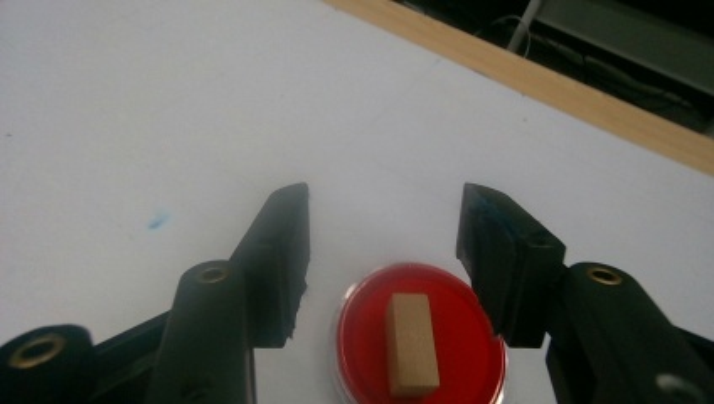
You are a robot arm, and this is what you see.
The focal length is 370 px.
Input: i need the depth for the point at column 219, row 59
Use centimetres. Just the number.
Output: 29.3
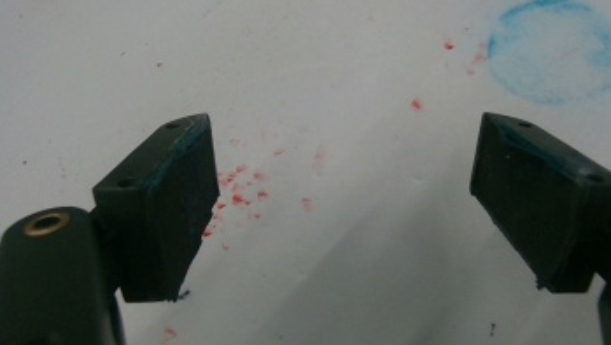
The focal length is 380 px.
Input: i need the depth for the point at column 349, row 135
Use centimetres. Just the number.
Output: 14.5
